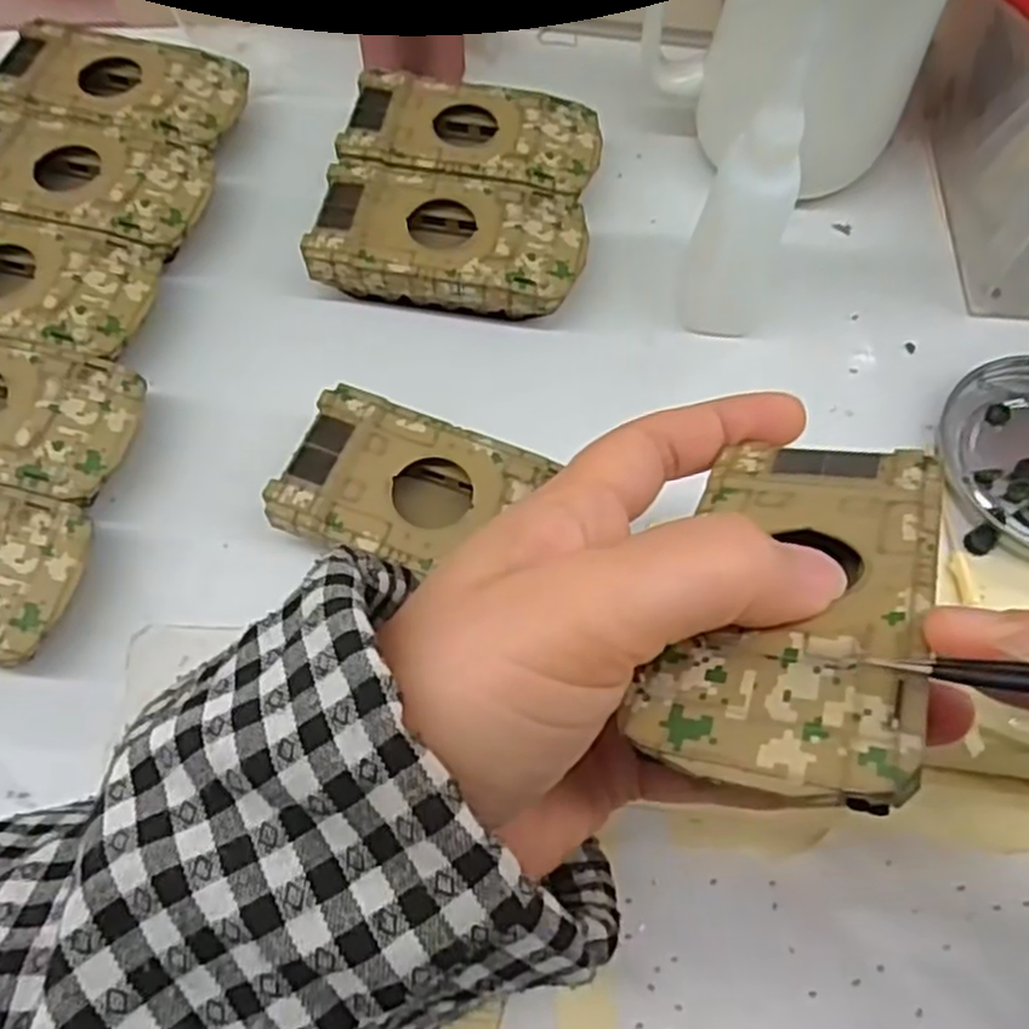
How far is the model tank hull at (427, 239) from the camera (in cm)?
31.2
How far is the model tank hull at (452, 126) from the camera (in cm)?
33.4
